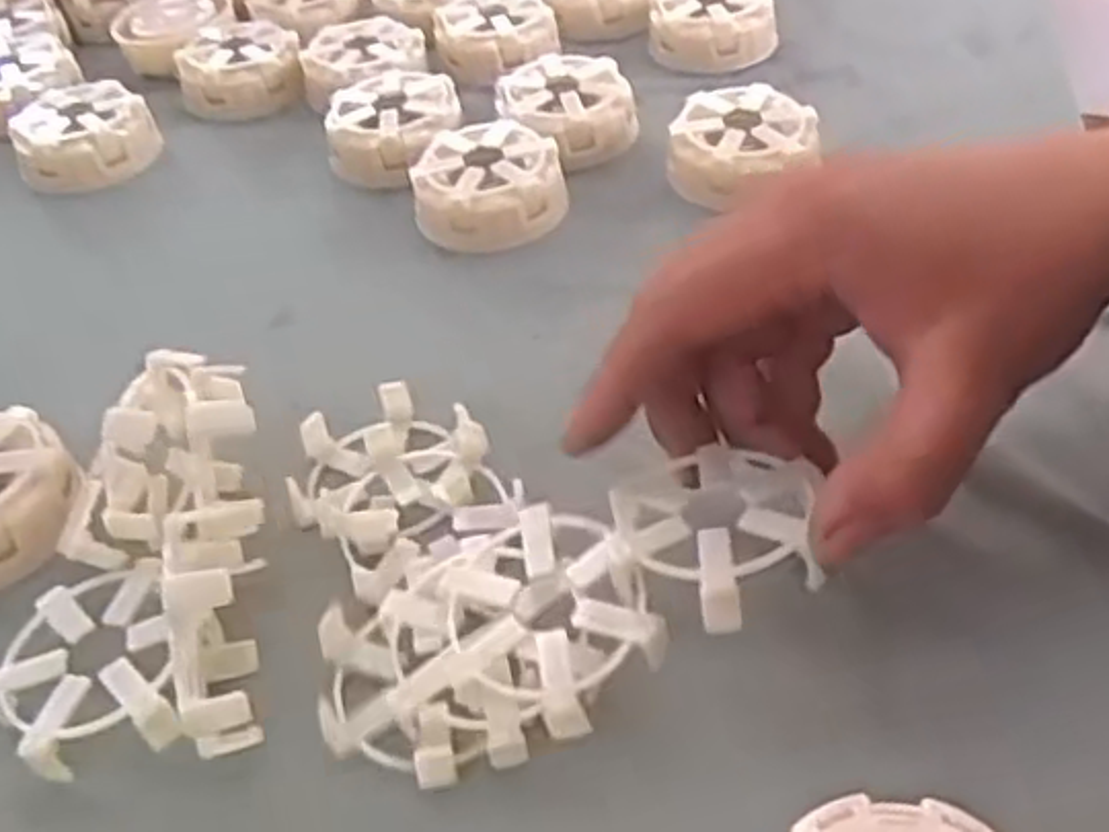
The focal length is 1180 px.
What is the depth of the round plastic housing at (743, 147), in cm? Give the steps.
Edges: (667, 147), (820, 147)
Real size ≈ 6.5 cm
Apparent size = 820 − 667 = 153 px
Depth = focal length × real size ÷ apparent size = 1180 × 6.5 ÷ 153 = 50.1 cm
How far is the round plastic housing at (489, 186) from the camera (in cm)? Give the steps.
Edges: (410, 185), (567, 185)
Real size ≈ 6.6 cm
Apparent size = 567 − 410 = 157 px
Depth = focal length × real size ÷ apparent size = 1180 × 6.6 ÷ 157 = 49.6 cm
